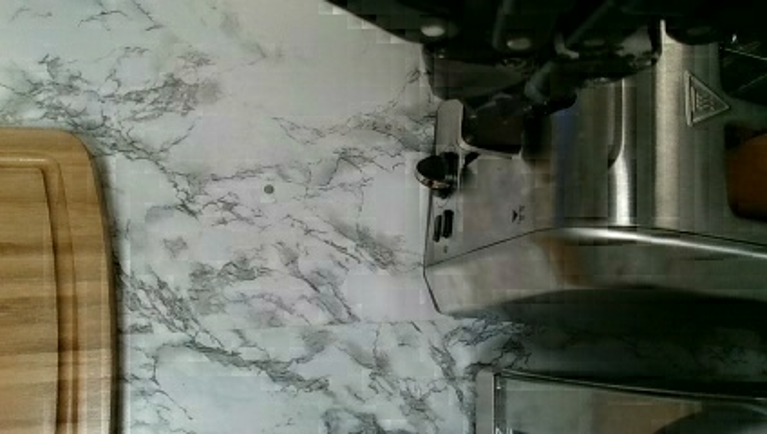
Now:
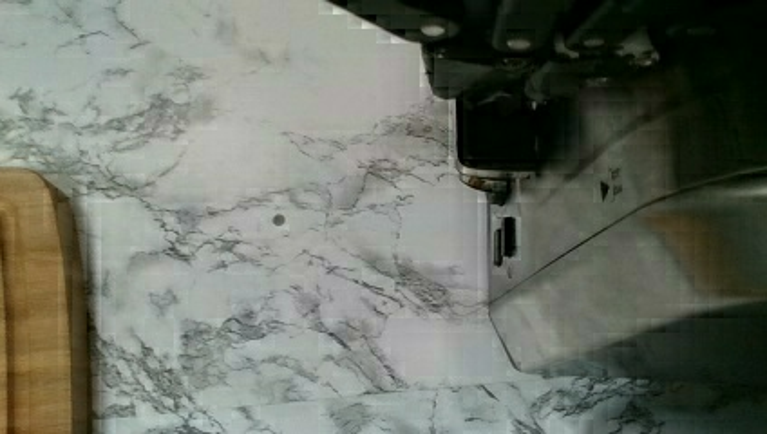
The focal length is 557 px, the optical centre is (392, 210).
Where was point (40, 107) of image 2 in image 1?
[67, 74]
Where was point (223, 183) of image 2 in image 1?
[225, 155]
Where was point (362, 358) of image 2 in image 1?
[328, 299]
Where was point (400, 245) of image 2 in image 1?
[361, 216]
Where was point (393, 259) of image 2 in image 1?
[355, 227]
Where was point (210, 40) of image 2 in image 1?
[215, 31]
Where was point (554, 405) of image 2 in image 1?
[459, 338]
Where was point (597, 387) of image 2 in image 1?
[489, 327]
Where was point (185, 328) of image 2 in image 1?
[193, 268]
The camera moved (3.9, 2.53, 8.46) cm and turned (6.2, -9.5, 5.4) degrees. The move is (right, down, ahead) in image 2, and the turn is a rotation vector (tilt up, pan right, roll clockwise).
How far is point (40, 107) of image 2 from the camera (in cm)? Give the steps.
Match in image 1: (67, 74)
Lens distortion: small
With the camera's turn undone = (67, 74) rotated by (-6.2, 9.5, -5.4) degrees = (178, 168)
Shift in x = 178 - 40 = 138 px
Pixels from centre = 178 - 392 = -214 px
Depth = (focal length * move right - pixels from centre * move ahead) / shift = (557 * 3.9 - (-214) * 8.46) / 138 = (2172.3 - (-1810.44)) / 138 = 3982.74 / 138 = 28.9 cm
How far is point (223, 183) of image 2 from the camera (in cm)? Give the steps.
Match in image 1: (225, 155)
Lens distortion: small
With the camera's turn undone = (225, 155) rotated by (-6.2, 9.5, -5.4) degrees = (321, 227)
Shift in x = 321 - 223 = 98 px
Pixels from centre = 321 - 392 = -71 px
Depth = (focal length * move right - pixels from centre * move ahead) / shift = (557 * 3.9 - (-71) * 8.46) / 98 = (2172.3 - (-600.66)) / 98 = 2772.96 / 98 = 28.3 cm
